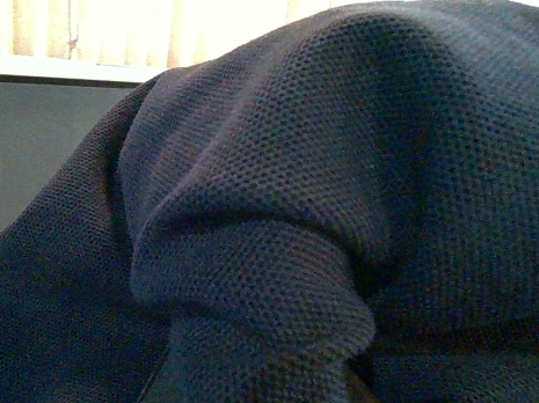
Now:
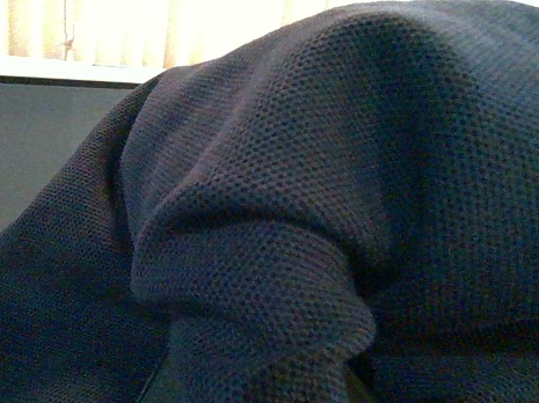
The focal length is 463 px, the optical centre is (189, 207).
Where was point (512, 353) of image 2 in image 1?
moved
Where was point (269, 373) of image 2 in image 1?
on the gripper
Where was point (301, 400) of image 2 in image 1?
on the gripper
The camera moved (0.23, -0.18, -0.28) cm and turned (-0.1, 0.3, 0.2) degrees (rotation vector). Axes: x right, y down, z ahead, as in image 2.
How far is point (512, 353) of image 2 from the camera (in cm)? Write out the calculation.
Same point in image 1: it moved, so can't triangulate
Estimated depth: about 7.6 cm
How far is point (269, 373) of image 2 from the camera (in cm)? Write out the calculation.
Same point in image 1: it moves with the camera, so can't triangulate
Estimated depth: about 5.7 cm
